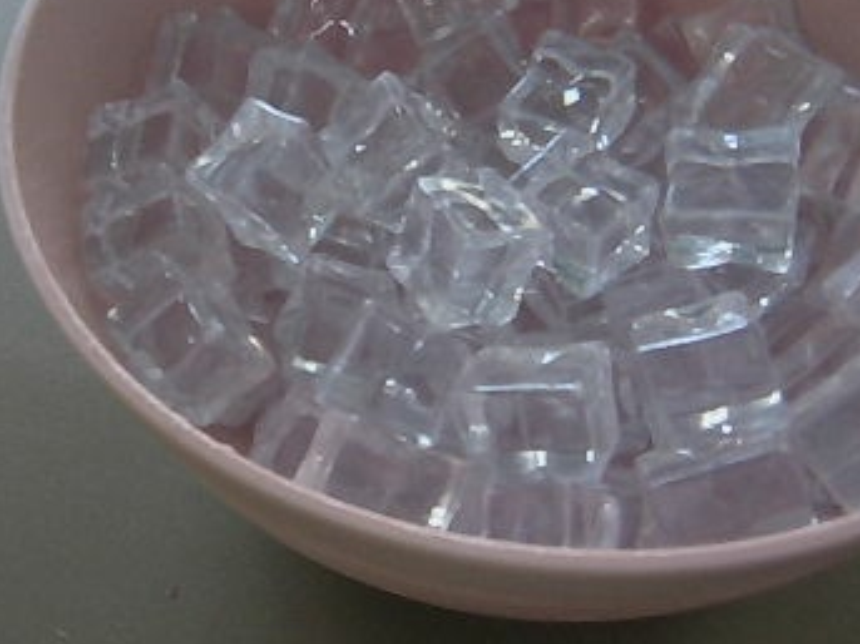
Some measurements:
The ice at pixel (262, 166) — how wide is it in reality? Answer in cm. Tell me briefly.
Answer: 2.8 centimetres
